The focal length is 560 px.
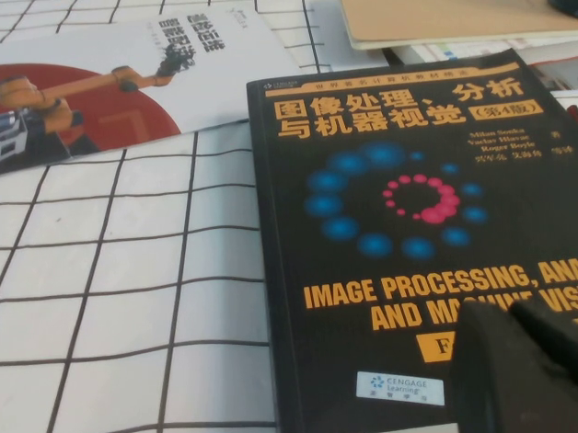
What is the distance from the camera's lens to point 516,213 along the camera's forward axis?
271 mm

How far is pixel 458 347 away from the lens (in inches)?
4.27

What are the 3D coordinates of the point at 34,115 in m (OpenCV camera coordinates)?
(-0.193, -0.077, 0.425)

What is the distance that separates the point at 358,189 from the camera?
291mm

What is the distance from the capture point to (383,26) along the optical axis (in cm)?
45.5

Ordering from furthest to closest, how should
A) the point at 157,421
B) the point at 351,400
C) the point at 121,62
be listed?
the point at 121,62 → the point at 157,421 → the point at 351,400

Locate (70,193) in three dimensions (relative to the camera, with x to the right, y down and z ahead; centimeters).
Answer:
(-13.8, -1.4, 35.2)

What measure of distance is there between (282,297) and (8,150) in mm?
256

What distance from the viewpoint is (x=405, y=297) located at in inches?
9.29

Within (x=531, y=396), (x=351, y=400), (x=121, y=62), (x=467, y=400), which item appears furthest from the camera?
(x=121, y=62)

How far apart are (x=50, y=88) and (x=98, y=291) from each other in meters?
0.240

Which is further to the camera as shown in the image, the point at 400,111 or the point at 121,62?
the point at 121,62

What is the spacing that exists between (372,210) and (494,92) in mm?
139

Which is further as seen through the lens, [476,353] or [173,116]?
[173,116]

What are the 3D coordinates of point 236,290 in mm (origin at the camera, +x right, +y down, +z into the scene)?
(-27, 38, 284)

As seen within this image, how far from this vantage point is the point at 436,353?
21.5 centimetres

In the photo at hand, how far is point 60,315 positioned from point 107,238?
5.7cm

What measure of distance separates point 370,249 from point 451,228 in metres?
0.041

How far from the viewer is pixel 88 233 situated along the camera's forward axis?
1.059 feet

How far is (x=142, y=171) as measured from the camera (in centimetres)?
36.7

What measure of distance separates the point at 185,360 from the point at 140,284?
0.186 feet

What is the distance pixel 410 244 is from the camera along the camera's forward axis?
25.9cm
